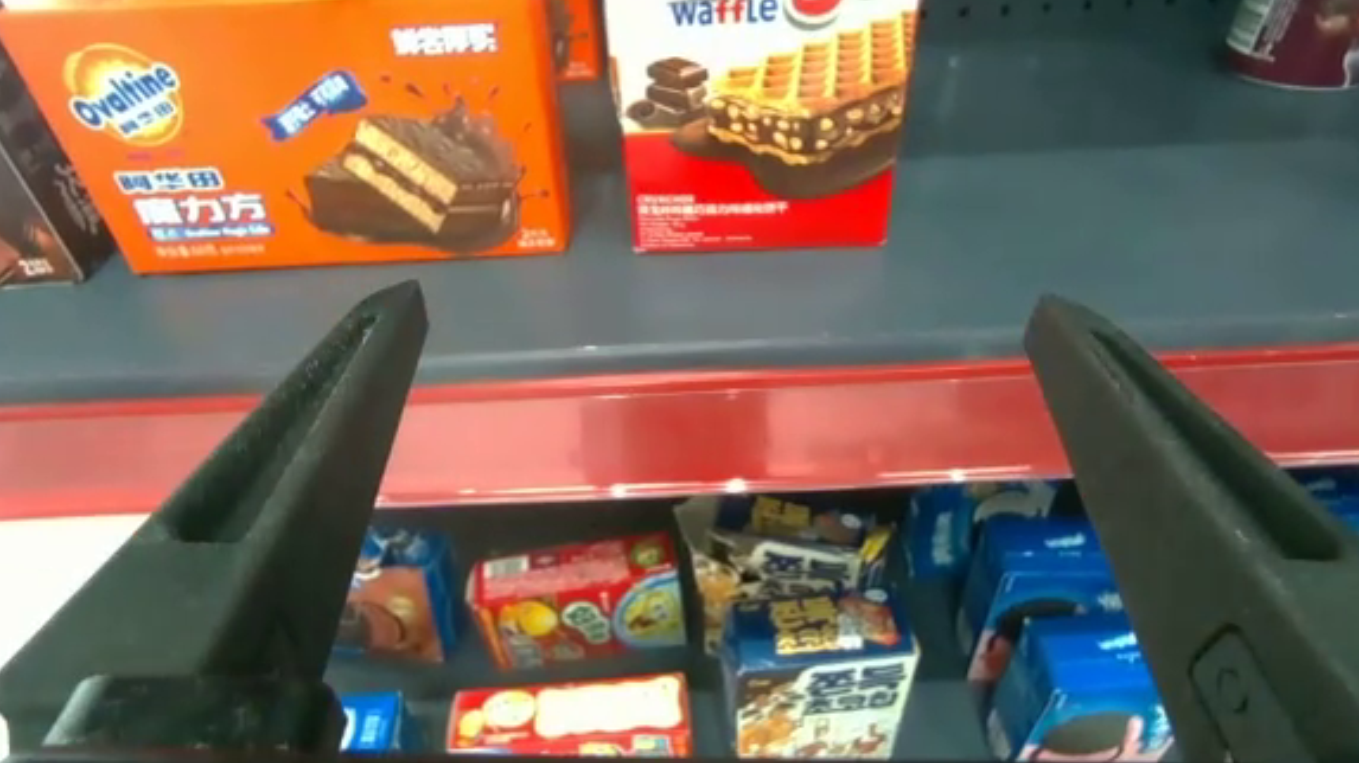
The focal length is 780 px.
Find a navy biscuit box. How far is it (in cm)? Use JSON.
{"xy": [819, 650], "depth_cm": 45.3}
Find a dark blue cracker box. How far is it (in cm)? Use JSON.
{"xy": [1077, 714], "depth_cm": 47.2}
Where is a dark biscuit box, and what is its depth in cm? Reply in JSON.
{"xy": [3, 221], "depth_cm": 29.4}
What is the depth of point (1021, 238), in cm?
30.4
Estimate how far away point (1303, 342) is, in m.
0.26
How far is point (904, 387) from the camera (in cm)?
25.5
